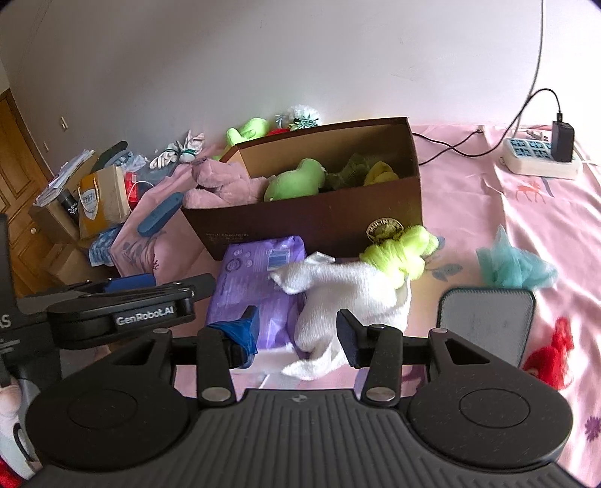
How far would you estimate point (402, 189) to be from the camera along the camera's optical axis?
0.27m

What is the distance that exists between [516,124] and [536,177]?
0.25 metres

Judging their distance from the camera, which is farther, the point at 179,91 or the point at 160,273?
the point at 179,91

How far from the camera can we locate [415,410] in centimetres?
4.9

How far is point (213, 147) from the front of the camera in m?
0.90

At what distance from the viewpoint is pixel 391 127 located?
421mm

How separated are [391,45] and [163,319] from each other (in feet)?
2.24

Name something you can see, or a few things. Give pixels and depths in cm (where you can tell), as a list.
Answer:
- white fluffy cloth [346,297]: 22.9 cm
- pink plush [222,184]: 38.6 cm
- teal mesh puff [515,263]
- grey phone-like slab [488,323]: 14.5 cm
- brown cardboard box [319,222]: 32.5 cm
- green plush [295,180]: 42.0 cm

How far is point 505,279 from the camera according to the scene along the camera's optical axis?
227 mm

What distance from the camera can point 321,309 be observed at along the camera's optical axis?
234mm

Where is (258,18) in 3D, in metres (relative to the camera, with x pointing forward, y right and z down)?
(0.544, -0.109, -0.582)

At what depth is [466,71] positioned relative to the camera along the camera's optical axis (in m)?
0.47

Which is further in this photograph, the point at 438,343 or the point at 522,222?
the point at 522,222

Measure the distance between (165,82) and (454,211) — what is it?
95.3 cm

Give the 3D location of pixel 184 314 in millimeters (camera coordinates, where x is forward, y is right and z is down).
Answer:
(153, -69, 42)

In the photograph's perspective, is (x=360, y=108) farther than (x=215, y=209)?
Yes

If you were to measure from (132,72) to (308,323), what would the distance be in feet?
3.60

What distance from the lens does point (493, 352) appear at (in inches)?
5.67
